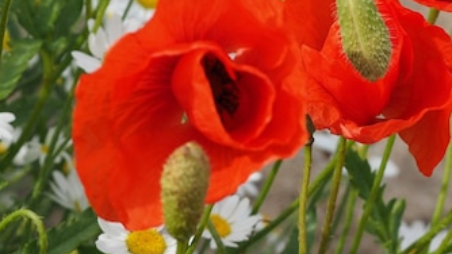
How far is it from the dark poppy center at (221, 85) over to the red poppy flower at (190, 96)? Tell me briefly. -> 2.4 cm
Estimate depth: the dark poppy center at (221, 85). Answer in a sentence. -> It's roughly 52.4 cm from the lens.
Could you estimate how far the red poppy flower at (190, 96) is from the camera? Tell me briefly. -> 50.0 cm, roughly.
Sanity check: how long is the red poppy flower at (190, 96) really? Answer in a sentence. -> It comes to about 6.0 cm.
